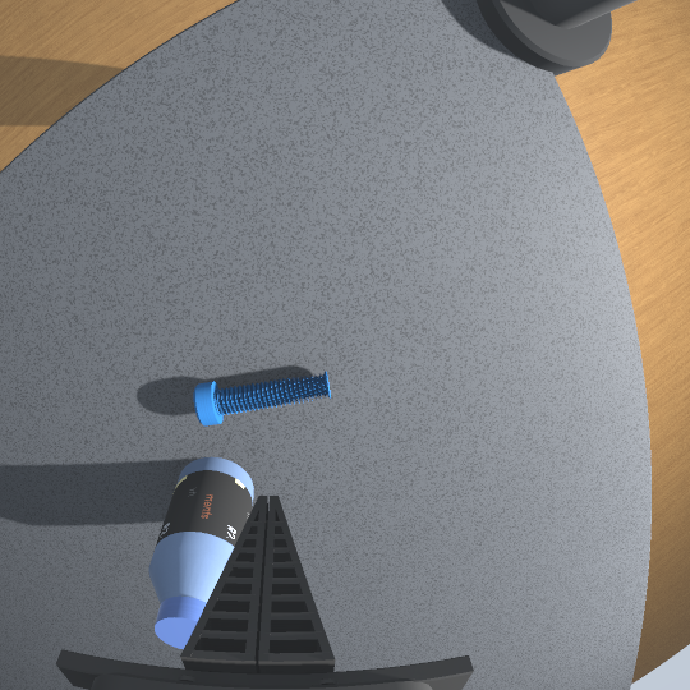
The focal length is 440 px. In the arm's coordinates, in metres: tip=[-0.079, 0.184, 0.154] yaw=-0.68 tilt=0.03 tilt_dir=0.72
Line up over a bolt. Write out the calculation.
Bolt: pixel (254, 396)
Going straight down, the gripper lands at: (274, 402)
Gap right in the picture ≈ -0.011 m
Gap up in the picture ≈ 0.005 m
Picture right, in the arm's axes = (cos(yaw), sin(yaw)) = (cos(-0.68), sin(-0.68)) = (0.778, -0.629)
Picture up, in the arm's axes = (-sin(yaw), cos(yaw)) = (0.629, 0.778)
Move = gap right × picture right + gap up × picture up = -0.011 × (0.778, -0.629) + 0.005 × (0.629, 0.778) = (-0.005, 0.011) m
New position = tip + move = (-0.079, 0.184) + (-0.005, 0.011) = (-0.084, 0.195) m
Length of the move = √((-0.005)² + 0.011²) = 0.012 m
Lined up before moving (within 0.02 m)? 0.012 < 0.02, so yes
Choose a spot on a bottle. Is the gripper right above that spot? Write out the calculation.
Bottle: pixel (197, 542)
Going straight down, the gripper lands at: (274, 402)
Gap right in the picture ≈ -0.039 m
Gap up in the picture ≈ -0.047 m
Picture right, in the arm's axes = (cos(yaw), sin(yaw)) = (cos(-0.68), sin(-0.68)) = (0.778, -0.629)
Picture up, in the arm's axes = (-sin(yaw), cos(yaw)) = (0.629, 0.778)
Move = gap right × picture right + gap up × picture up = -0.039 × (0.778, -0.629) + (-0.047) × (0.629, 0.778) = (-0.060, -0.012) m
New position = tip + move = (-0.079, 0.184) + (-0.060, -0.012) = (-0.139, 0.172) m
Length of the move = √((-0.060)² + (-0.012)²) = 0.061 m
Lined up (within 0.02 m)? 0.061 ≥ 0.02, so no
